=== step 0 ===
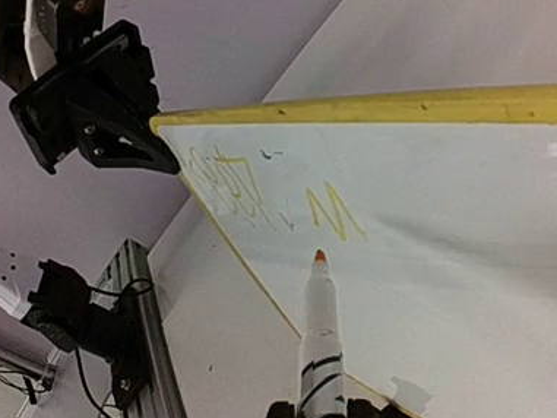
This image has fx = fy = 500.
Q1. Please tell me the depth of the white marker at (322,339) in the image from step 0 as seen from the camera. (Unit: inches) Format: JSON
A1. {"estimate_in": 4.3}

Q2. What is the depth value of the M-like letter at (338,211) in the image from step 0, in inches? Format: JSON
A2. {"estimate_in": 6.9}

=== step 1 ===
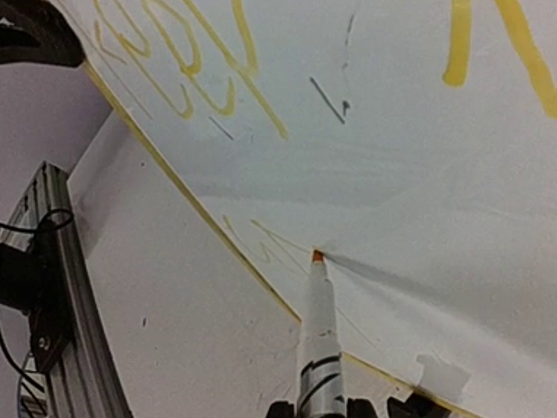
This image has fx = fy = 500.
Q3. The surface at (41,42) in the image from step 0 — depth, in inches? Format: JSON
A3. {"estimate_in": 10.7}

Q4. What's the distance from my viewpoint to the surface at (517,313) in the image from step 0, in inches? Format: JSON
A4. {"estimate_in": 5.2}

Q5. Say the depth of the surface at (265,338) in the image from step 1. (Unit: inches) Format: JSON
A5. {"estimate_in": 11.7}

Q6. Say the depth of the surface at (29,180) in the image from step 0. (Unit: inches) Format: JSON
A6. {"estimate_in": 27.7}

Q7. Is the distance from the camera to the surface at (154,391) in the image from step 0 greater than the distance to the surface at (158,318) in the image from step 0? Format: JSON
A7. {"estimate": false}

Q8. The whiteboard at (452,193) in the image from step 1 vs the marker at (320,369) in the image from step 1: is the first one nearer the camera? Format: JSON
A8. {"estimate": true}

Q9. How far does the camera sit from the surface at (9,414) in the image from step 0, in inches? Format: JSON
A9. {"estimate_in": 36.0}

